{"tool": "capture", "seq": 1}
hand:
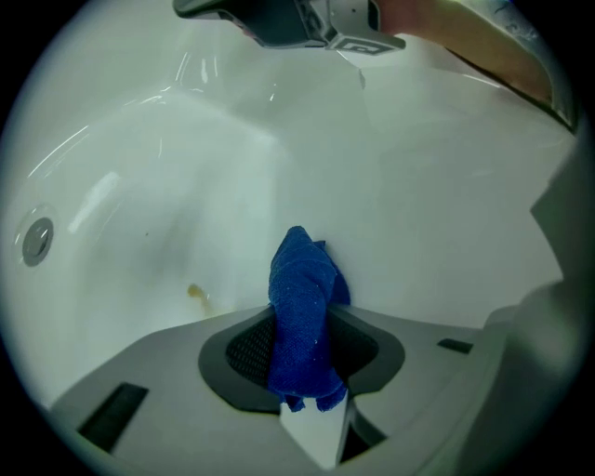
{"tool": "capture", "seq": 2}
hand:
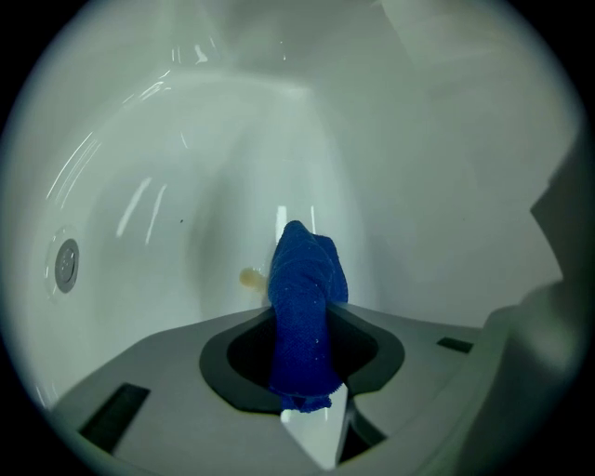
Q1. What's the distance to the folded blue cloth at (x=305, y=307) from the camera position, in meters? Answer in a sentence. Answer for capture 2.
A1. It's 0.08 m away.

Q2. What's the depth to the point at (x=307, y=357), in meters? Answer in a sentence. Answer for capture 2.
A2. It's roughly 0.07 m from the lens.

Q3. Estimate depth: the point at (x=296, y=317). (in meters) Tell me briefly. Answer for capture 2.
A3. Maybe 0.08 m.

